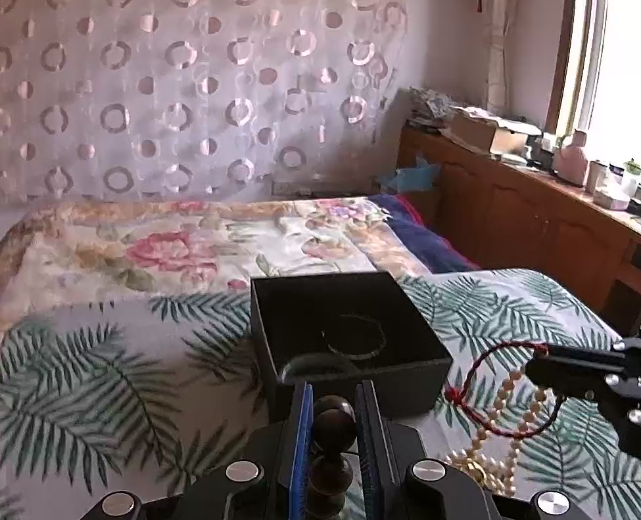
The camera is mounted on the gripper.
Need depth of the surface at x=541, y=125 from the camera.
[1] 21.2 ft
[2] 6.0 ft
[3] 3.2 ft
[4] 11.3 ft
-> 2
Find the depth of the surface at x=177, y=368.
[1] 1.0 ft
[2] 1.6 ft
-> 1
The surface at x=471, y=425 and the surface at x=549, y=246: which one is nearer to the camera?
[1] the surface at x=471, y=425
[2] the surface at x=549, y=246
-> 1
Depth of the surface at x=186, y=123 from the viewer?
[1] 6.2 ft
[2] 3.2 ft
-> 1
Say the depth of the surface at x=342, y=64.
[1] 6.6 ft
[2] 15.7 ft
[3] 10.2 ft
-> 1
Estimate how far from the lens the surface at x=574, y=264 is.
[1] 2.1 ft
[2] 4.3 ft
-> 2
